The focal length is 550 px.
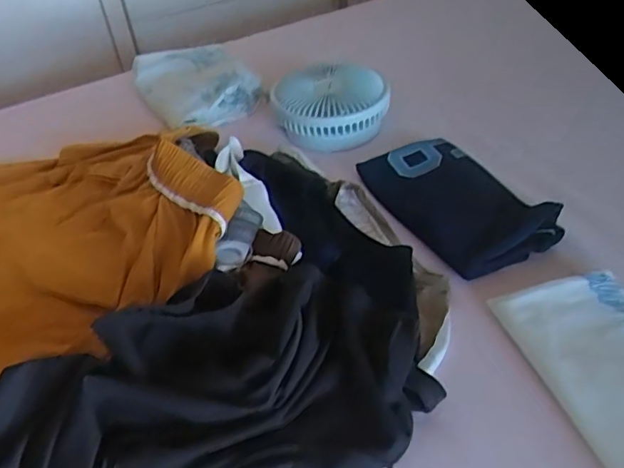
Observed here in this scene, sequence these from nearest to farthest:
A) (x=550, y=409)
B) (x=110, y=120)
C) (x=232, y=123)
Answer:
(x=550, y=409)
(x=232, y=123)
(x=110, y=120)

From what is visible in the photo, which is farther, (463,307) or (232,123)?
(232,123)

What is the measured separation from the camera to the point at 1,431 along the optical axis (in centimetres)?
41.8

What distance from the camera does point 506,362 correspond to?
1.733ft

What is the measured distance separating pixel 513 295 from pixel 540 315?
0.039 metres

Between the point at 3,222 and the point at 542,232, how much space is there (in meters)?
0.650

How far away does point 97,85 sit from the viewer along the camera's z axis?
106.0 centimetres

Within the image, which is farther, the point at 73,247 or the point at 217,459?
the point at 73,247

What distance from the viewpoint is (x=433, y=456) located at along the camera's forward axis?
0.487 m

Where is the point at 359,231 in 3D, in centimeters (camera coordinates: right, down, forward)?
(5.9, -0.3, 68.8)

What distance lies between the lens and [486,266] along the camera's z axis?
0.631 m

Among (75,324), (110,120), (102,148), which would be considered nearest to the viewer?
(75,324)

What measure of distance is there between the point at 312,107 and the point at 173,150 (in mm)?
289

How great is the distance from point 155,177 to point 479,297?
0.381m

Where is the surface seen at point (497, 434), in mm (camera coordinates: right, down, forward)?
(166, 179, 491)

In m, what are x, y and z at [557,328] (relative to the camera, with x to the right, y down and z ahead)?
(0.244, 0.094, 0.547)

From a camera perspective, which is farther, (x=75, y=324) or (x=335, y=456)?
(x=75, y=324)

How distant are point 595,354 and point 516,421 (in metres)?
0.106

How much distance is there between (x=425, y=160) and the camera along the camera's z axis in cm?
76.8

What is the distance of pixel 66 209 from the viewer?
0.711m

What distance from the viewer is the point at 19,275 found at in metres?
0.609

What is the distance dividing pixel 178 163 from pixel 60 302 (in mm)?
192

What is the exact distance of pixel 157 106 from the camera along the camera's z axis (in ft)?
3.241
